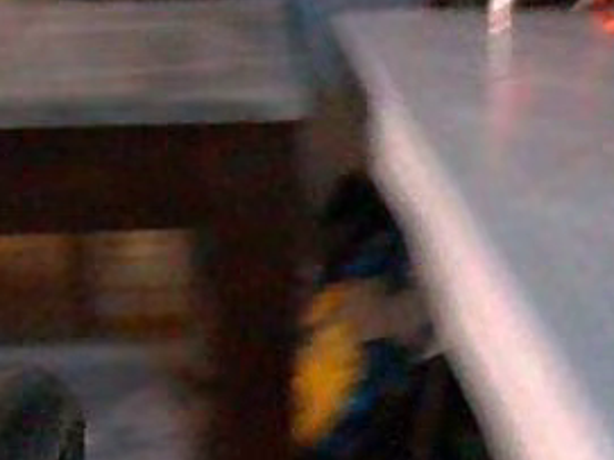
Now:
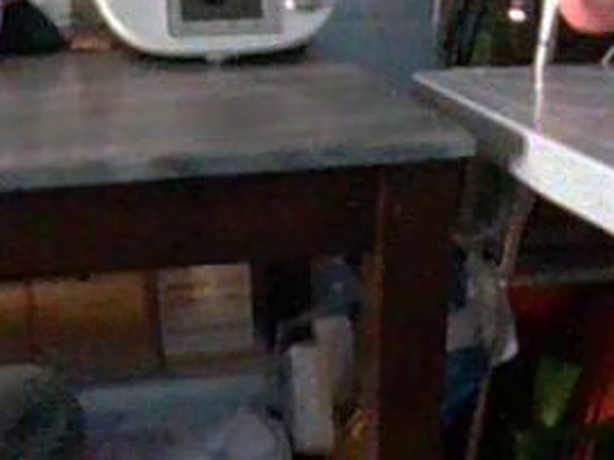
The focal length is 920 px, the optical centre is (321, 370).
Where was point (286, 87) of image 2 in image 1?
[160, 23]
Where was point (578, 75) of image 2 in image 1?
[528, 24]
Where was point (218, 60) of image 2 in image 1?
out of view
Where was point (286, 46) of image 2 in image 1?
out of view
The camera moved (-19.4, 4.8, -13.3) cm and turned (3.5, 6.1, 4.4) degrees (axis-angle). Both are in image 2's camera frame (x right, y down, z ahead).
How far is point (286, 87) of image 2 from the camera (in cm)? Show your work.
Same point in image 1: (160, 23)
Lens distortion: small
Corrected for the turn = (160, 23) rotated by (-3.5, -6.1, -4.4) degrees = (37, 95)
Parallax in x = 37 - 286 = -249 px
Pixels from centre = 37 - 321 = -284 px
Depth = (focal length · move right - pixels from centre · move ahead) / parallax = (920 · (-19.4) - (-284) · (-13.3)) / (-249) = (-17848 - 3777.2) / (-249) = -21625.2 / (-249) = 86.8 cm
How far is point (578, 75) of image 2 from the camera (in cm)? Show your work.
Same point in image 1: (528, 24)
Lens distortion: small
Corrected for the turn = (528, 24) rotated by (-3.5, -6.1, -4.4) degrees = (400, 81)
Parallax in x = 400 - 578 = -178 px
Pixels from centre = 400 - 321 = 79 px
Depth = (focal length · move right - pixels from centre · move ahead) / parallax = (920 · (-19.4) - 79 · (-13.3)) / (-178) = (-17848 - (-1050.7)) / (-178) = -16797.3 / (-178) = 94.4 cm
